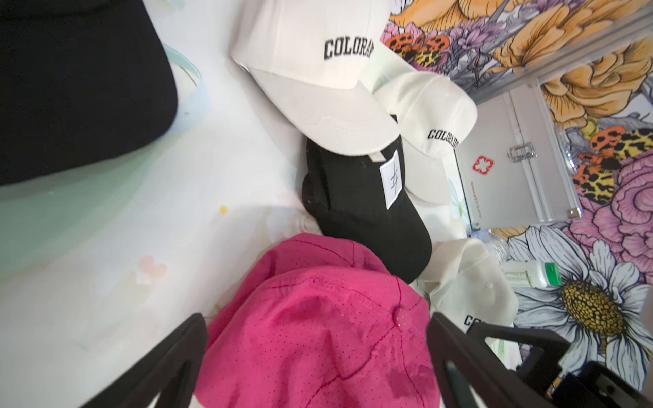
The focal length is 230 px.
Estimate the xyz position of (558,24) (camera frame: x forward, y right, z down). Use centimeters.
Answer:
(45.8, 48.1, -32.4)

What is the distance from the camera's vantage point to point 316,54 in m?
0.217

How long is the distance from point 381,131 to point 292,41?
0.120m

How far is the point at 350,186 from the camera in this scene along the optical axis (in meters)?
0.223

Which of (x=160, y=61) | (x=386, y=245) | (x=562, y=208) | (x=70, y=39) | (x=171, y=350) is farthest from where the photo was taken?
(x=562, y=208)

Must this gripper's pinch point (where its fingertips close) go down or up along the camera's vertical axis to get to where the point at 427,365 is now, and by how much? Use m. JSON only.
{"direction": "down", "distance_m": 0.069}

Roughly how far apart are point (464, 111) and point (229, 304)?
431 mm

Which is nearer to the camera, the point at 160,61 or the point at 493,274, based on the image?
the point at 160,61

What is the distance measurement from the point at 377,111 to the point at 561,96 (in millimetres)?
594

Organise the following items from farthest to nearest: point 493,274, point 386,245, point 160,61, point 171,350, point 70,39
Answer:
point 493,274, point 386,245, point 160,61, point 70,39, point 171,350

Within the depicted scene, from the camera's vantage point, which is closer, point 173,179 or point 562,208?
point 173,179

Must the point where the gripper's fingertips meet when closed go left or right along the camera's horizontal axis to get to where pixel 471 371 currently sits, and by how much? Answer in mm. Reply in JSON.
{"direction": "right", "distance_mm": 46}

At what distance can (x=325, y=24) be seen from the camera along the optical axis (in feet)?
0.673

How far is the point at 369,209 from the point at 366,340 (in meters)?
0.117

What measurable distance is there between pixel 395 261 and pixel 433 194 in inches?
6.77

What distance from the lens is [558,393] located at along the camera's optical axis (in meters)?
0.202

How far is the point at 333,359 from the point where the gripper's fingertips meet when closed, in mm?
71

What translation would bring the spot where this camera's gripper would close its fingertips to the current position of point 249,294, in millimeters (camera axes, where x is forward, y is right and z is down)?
(77, -53, 18)

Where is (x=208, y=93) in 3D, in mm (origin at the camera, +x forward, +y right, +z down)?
(200, -96, -85)

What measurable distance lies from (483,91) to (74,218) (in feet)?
2.744

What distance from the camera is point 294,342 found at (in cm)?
14.8

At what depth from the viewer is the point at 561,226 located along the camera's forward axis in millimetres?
536

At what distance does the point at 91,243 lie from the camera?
5.33 inches

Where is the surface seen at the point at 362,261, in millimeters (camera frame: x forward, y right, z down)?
(208, 39, 55)

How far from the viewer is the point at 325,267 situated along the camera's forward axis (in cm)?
16.2

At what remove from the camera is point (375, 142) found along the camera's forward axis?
235 mm

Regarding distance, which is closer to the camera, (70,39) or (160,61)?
(70,39)
